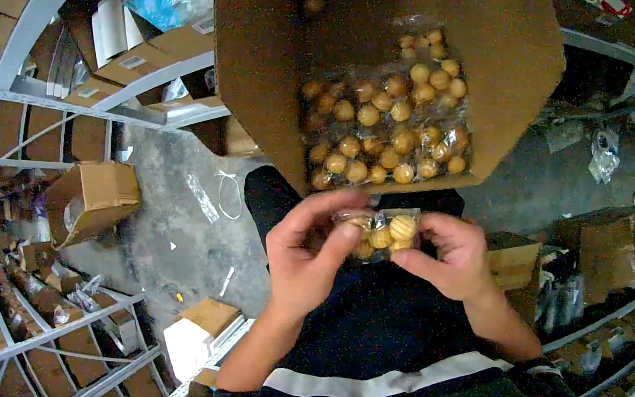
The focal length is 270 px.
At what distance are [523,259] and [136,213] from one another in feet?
5.61

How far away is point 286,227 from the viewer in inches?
8.77

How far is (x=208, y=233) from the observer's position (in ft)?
3.79

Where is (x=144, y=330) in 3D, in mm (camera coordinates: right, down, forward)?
(-1079, 804, 1242)

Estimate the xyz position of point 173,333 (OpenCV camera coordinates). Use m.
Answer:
(-0.596, 0.545, 0.876)

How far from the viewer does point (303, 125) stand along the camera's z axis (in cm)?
29.7

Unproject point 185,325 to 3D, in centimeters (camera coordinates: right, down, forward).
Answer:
(-54.2, 50.5, 89.8)

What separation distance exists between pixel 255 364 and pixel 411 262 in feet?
0.74

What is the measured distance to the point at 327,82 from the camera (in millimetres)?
287

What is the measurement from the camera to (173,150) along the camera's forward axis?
1188mm

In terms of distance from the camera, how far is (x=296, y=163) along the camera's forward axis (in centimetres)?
30.0

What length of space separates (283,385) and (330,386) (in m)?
0.05

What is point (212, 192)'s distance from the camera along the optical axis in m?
1.17

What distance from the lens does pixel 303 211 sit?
222mm

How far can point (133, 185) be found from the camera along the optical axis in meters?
1.22
